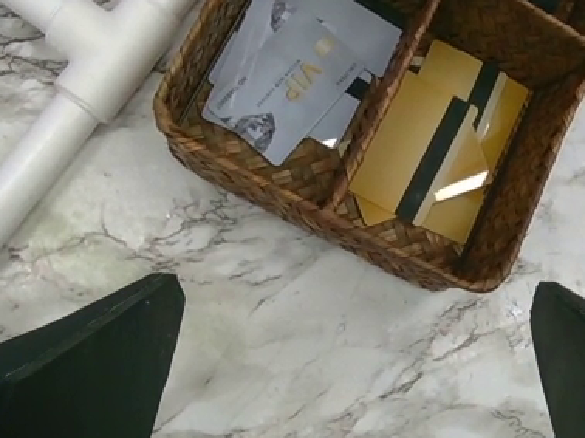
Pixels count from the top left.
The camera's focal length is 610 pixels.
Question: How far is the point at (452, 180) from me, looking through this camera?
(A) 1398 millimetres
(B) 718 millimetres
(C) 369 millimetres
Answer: C

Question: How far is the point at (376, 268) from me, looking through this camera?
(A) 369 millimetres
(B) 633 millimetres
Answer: A

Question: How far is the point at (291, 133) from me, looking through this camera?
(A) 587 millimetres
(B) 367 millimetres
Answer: B

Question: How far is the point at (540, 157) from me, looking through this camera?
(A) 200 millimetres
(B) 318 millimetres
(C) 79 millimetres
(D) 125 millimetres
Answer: B

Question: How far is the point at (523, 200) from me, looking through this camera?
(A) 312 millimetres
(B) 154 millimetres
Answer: A

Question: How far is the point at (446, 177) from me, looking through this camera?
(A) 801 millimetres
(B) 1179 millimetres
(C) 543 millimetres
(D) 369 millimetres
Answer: D

